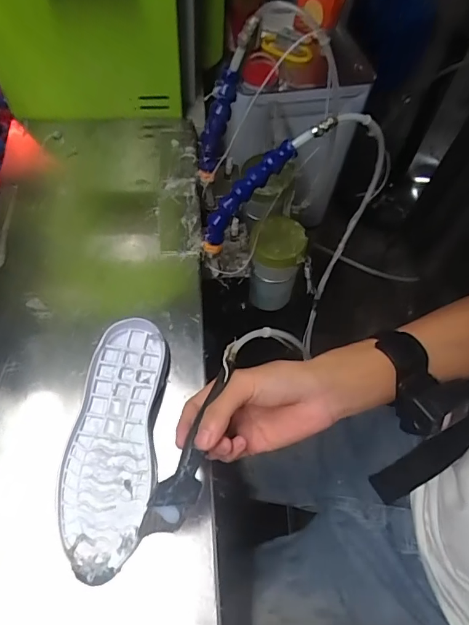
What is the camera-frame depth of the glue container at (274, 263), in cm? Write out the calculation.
Edges: (288, 217), (265, 311)
True size across the view ~ 13.5 cm
Apparent size = sqrt((288 - 265)**2 + (311 - 217)**2) = 97 px
Focal length ~ 440 px
Depth = focal length * true size / apparent size = 440 * 13.5 / 97 = 61.2 cm
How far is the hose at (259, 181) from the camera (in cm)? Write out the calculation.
Edges: (328, 117), (204, 251)
True size across the view ~ 19.1 cm
Apparent size = sqrt((328 - 204)**2 + (251 - 117)**2) = 183 px
Depth = focal length * true size / apparent size = 440 * 19.1 / 183 = 45.9 cm
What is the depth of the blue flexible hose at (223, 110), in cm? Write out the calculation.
Edges: (251, 16), (203, 184)
True size across the view ~ 19.2 cm
Apparent size = sqrt((251 - 203)**2 + (184 - 16)**2) = 175 px
Depth = focal length * true size / apparent size = 440 * 19.2 / 175 = 48.3 cm
